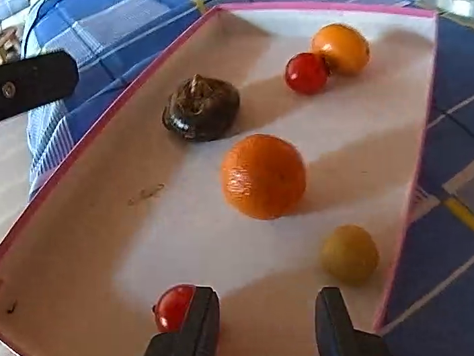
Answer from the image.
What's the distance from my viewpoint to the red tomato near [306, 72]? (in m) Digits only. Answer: 0.253
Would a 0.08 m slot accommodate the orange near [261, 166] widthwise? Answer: Yes.
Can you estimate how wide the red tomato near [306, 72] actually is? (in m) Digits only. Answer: 0.027
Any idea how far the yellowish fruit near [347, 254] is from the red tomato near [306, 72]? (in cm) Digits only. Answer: 13.7
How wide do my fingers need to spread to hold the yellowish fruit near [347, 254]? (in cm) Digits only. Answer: 2.4
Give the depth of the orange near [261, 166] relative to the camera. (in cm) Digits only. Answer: 18.0
